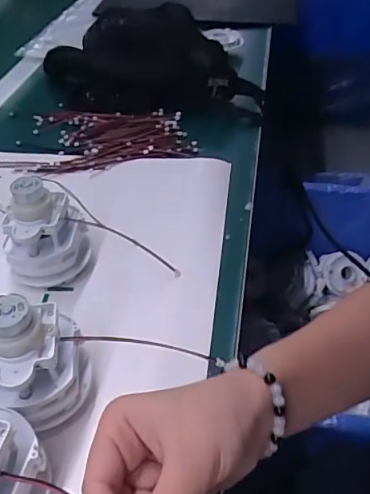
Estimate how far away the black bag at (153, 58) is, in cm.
61.0
